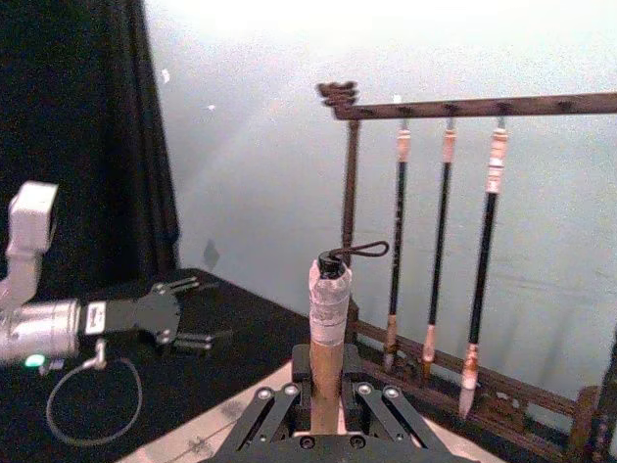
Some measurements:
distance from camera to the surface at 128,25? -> 88.3 cm
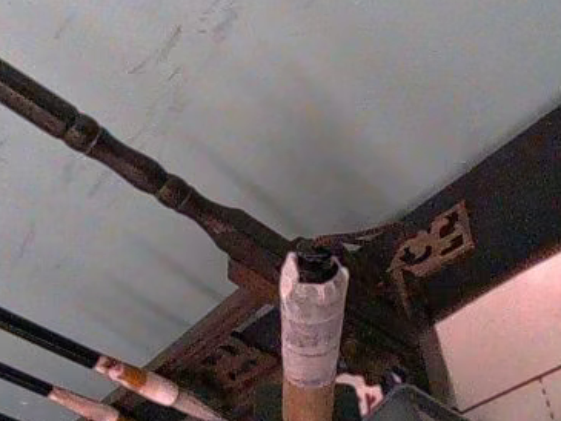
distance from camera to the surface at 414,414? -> 22.0 cm
